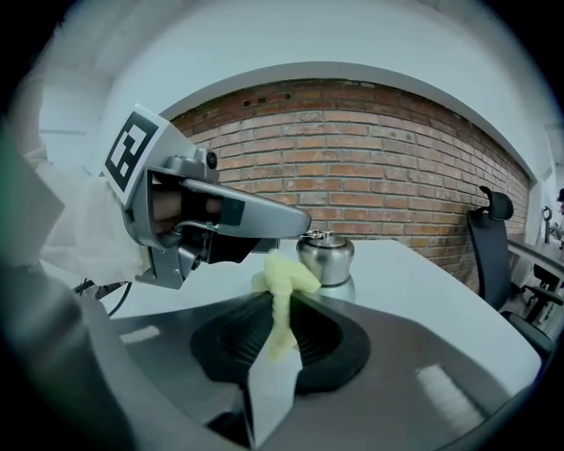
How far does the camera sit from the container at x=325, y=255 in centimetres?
10
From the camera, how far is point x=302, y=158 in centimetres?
51
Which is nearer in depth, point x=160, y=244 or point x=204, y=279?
point x=160, y=244
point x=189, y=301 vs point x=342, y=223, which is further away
point x=342, y=223
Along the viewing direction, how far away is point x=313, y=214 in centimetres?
55
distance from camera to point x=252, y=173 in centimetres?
56
